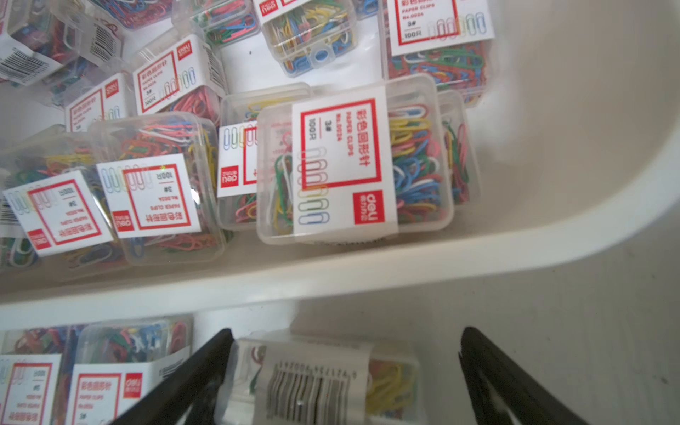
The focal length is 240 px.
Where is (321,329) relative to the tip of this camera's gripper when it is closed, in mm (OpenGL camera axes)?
(-13, -9, -30)

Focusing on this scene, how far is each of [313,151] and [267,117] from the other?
0.092 ft

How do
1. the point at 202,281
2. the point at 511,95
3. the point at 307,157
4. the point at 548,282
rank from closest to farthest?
the point at 202,281, the point at 307,157, the point at 548,282, the point at 511,95

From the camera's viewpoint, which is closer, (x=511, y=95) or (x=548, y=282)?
(x=548, y=282)

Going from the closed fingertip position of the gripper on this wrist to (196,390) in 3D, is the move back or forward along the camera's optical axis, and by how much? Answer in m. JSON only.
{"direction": "back", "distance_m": 0.019}

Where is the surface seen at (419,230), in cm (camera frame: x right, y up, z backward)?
(2.5, -0.7, -7.9)

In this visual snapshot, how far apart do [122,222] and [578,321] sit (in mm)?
218

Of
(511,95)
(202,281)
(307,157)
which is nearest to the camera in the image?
(202,281)

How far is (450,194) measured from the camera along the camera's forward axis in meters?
0.080

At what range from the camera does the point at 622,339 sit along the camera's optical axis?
0.100 meters

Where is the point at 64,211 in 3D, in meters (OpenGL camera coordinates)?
(-0.145, -0.002, -0.123)

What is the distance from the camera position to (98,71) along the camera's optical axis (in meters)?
0.176

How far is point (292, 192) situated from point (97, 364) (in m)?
0.136

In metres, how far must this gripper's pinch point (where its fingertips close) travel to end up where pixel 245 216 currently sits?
0.073

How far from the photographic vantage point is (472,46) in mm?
110

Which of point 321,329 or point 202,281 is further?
point 321,329

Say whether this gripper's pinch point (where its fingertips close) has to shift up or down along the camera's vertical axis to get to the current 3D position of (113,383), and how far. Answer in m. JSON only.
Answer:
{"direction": "down", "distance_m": 0.028}

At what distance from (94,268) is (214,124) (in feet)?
0.327

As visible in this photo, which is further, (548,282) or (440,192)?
(548,282)

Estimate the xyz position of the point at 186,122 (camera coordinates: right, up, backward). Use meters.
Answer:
(-0.078, 0.039, -0.116)

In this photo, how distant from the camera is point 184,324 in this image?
0.431 feet

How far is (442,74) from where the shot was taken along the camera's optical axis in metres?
0.113

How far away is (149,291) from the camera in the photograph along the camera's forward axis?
0.068 metres

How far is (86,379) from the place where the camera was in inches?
4.69

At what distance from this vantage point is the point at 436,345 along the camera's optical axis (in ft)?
0.371

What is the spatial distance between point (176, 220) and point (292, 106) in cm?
7.8

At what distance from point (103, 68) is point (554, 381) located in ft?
1.075
